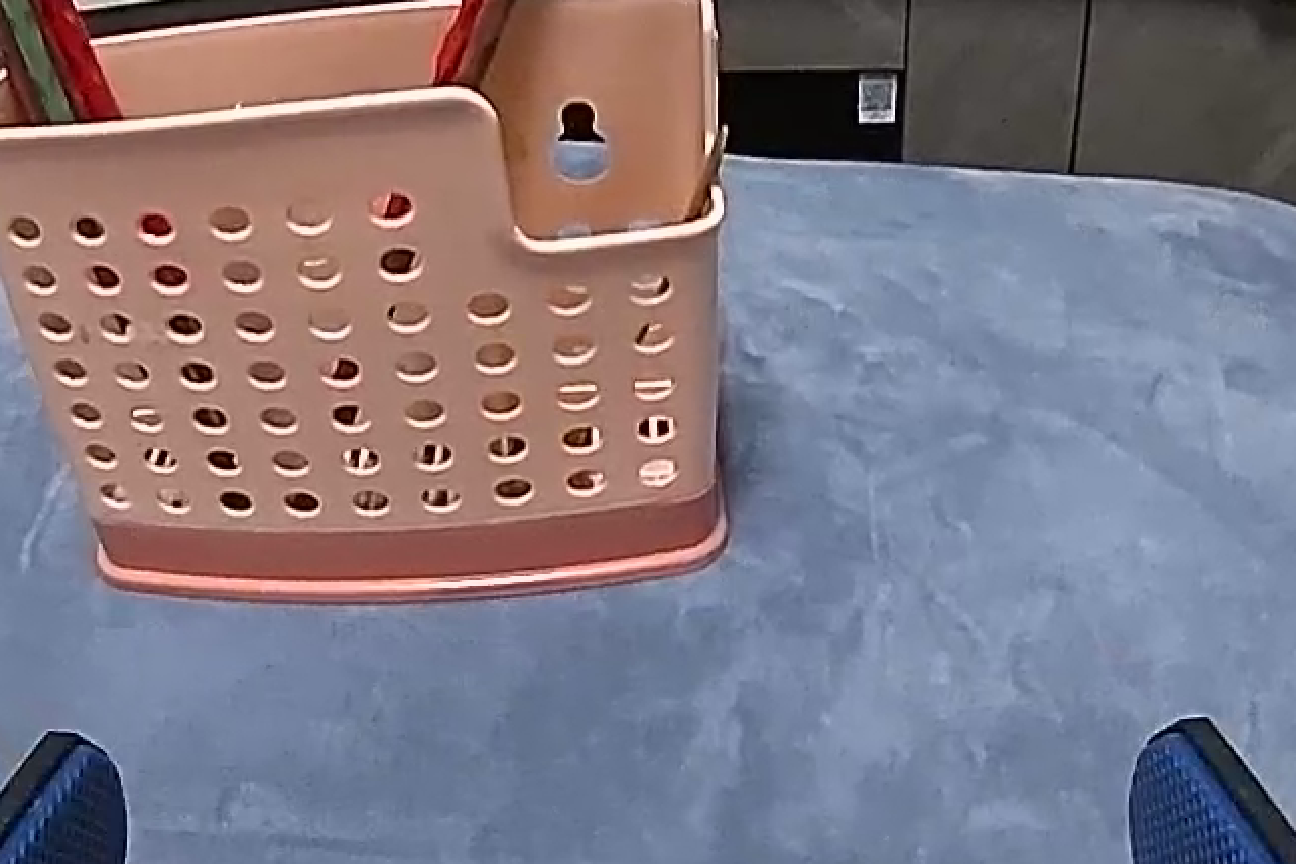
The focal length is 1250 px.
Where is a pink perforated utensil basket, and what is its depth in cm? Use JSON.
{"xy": [347, 331], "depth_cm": 29.2}
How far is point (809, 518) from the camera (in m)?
0.360
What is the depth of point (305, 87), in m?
0.318
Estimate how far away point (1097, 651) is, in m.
0.312
